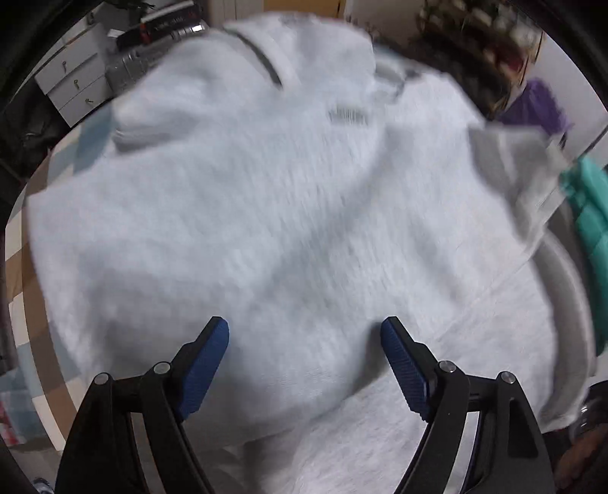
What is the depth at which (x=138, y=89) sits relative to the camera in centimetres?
8.9
